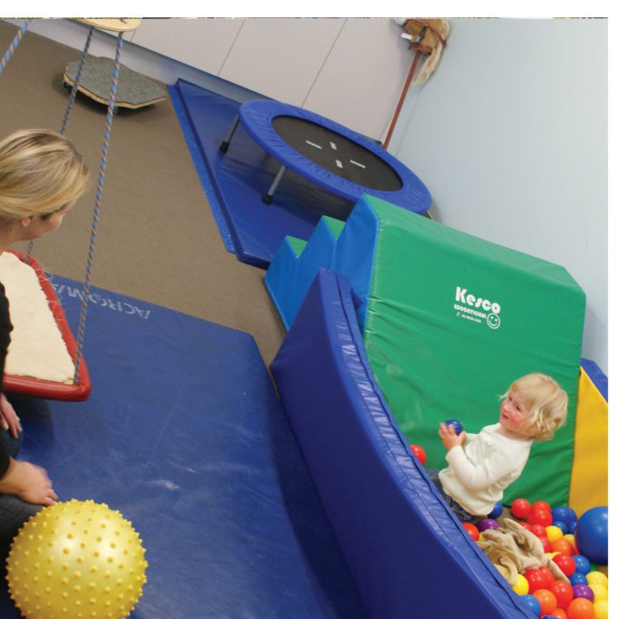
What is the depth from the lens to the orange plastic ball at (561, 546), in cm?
307.8
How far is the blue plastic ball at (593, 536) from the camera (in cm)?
306.2
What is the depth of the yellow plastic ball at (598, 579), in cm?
291.2
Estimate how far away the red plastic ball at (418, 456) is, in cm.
315.6
